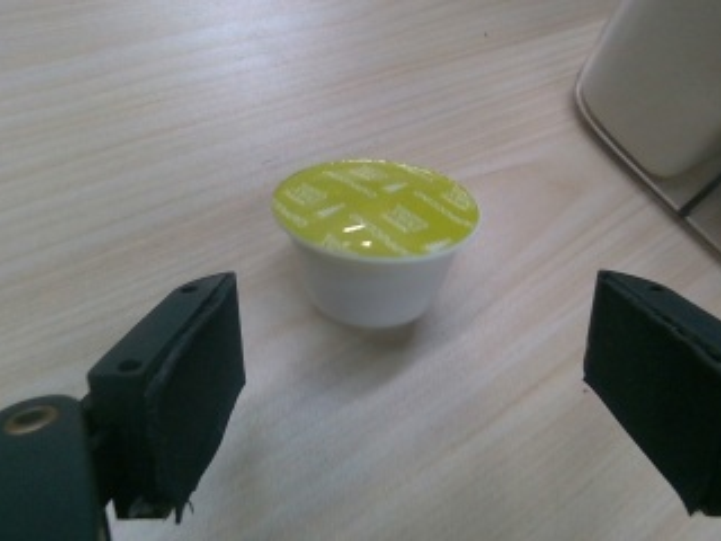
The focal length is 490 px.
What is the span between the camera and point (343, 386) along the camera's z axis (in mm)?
141

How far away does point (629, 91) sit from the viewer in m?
0.183

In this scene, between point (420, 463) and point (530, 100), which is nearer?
point (420, 463)

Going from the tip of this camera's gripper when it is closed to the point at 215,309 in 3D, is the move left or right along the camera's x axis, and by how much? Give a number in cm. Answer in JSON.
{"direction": "left", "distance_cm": 3.6}

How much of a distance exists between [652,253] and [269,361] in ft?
0.474

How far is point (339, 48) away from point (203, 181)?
92 millimetres

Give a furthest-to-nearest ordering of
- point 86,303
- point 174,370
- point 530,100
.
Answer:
point 530,100 > point 86,303 > point 174,370

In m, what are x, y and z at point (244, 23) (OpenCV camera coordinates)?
(-0.051, -0.109, 0.215)

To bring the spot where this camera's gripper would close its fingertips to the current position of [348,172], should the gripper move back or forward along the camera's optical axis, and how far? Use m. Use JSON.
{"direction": "forward", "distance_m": 0.026}

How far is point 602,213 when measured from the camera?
18.7cm

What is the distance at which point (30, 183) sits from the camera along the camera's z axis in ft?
0.530

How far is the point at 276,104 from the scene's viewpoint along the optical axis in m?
0.194

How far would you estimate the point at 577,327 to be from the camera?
0.526ft

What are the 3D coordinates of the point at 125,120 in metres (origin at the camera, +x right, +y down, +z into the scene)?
(-0.086, -0.055, 0.180)

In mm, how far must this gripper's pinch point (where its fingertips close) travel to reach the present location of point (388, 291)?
11

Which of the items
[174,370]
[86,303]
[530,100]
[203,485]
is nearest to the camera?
[174,370]

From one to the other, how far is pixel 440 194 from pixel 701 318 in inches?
2.68

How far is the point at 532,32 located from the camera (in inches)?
9.45

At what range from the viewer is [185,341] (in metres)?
0.074

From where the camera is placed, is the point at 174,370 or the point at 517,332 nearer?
the point at 174,370

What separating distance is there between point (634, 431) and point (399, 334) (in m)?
0.076

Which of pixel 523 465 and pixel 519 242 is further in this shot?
pixel 519 242

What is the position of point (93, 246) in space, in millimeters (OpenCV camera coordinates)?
(-83, -7, 153)

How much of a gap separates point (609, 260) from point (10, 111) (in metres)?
0.222

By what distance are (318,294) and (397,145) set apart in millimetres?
85

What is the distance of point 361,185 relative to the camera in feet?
0.434

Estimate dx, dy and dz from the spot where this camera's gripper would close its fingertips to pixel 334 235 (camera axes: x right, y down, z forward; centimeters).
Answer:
(-1.7, -1.6, 0.1)
